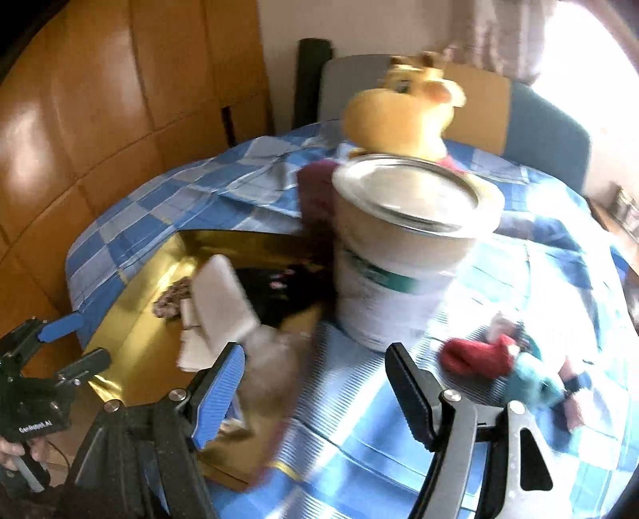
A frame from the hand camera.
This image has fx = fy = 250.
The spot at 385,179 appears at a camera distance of 0.173m.
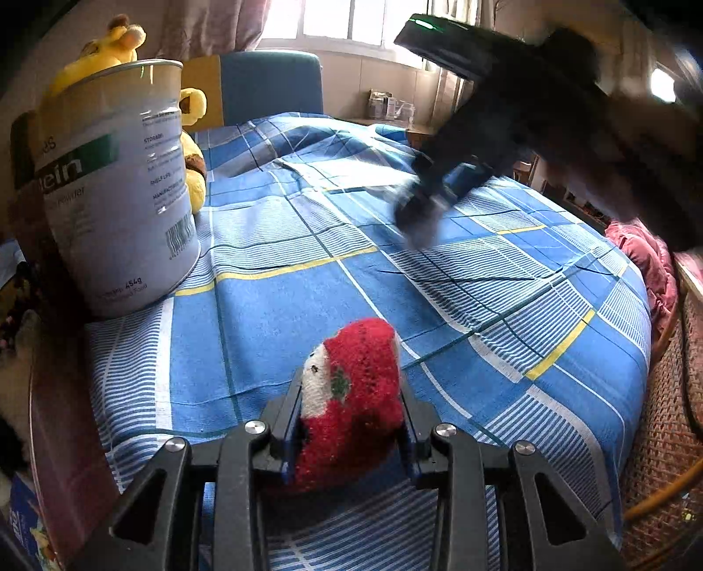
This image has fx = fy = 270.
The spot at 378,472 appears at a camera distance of 0.093m.
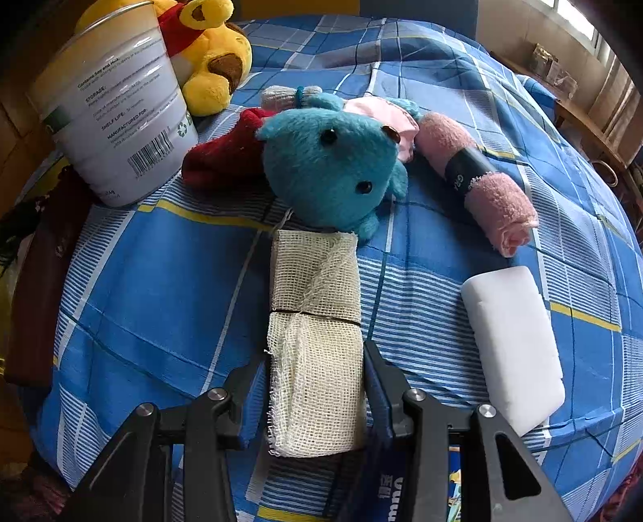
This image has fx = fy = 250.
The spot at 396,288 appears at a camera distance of 0.133m.
